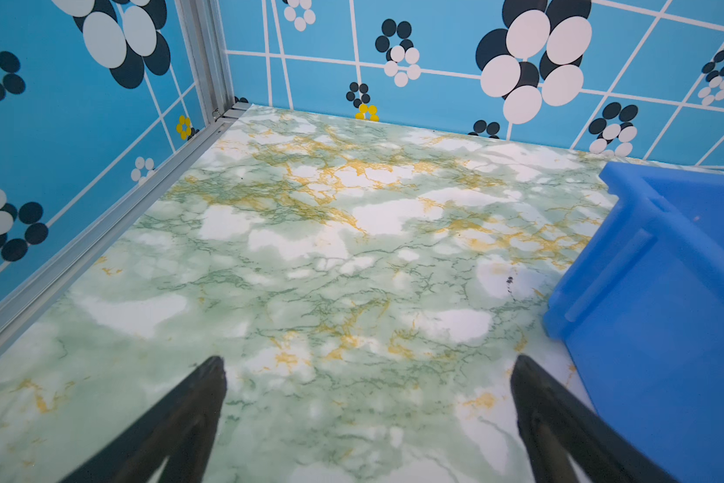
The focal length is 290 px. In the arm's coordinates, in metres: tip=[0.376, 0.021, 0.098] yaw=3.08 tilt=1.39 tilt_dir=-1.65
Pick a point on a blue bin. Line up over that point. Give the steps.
Blue bin: pixel (658, 313)
Going straight down, the gripper lands at: (346, 461)
Offset right in the image ≈ 0.142 m
Offset up in the image ≈ 0.034 m
Image right, in the arm's axes = (cos(yaw), sin(yaw)) = (cos(3.08), sin(3.08)) = (-0.998, 0.062)
Image up, in the arm's axes = (-sin(yaw), cos(yaw)) = (-0.062, -0.998)
Move = offset right × image right + offset up × image up = 0.142 × (-0.998, 0.062) + 0.034 × (-0.062, -0.998) = (-0.144, -0.025) m
Target = tip + move = (0.376, 0.021) + (-0.144, -0.025) = (0.232, -0.004) m
Length of the move = √((-0.144)² + (-0.025)²) = 0.146 m
Lined up before the move (within 0.02 m)? 0.146 ≥ 0.02, so no
